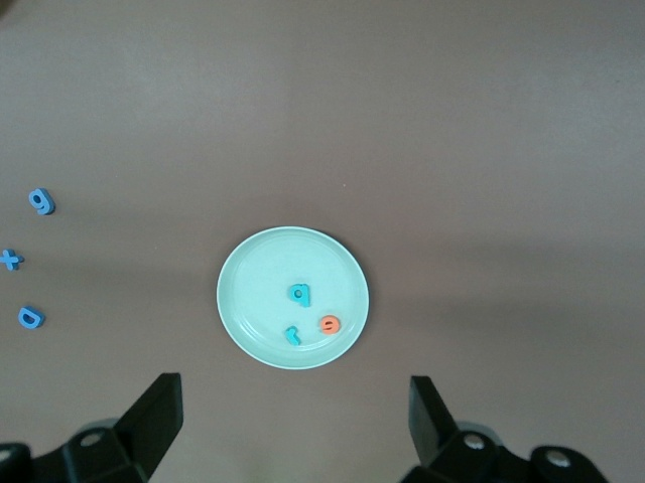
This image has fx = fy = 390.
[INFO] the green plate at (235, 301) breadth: 199 millimeters
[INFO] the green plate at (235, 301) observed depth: 528 millimeters
